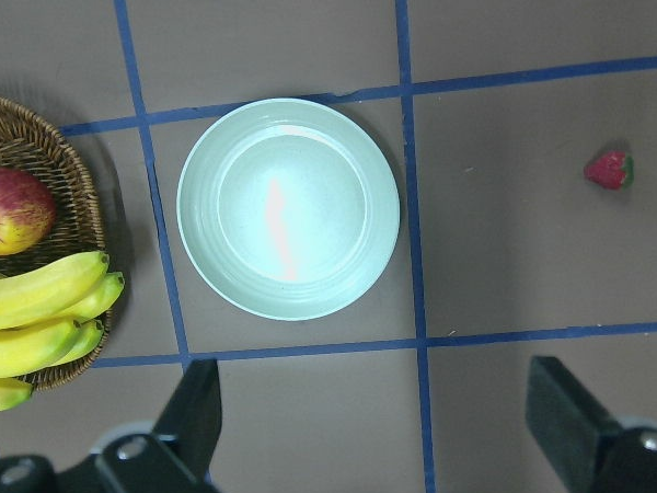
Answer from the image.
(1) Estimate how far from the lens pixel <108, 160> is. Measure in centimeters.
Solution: 48 cm
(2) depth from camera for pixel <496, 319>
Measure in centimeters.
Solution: 48 cm
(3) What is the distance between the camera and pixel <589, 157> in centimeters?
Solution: 44 cm
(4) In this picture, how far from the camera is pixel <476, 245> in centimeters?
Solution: 47 cm
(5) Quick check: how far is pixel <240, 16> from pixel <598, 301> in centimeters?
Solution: 41 cm
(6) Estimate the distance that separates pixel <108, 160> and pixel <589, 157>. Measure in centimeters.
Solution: 43 cm
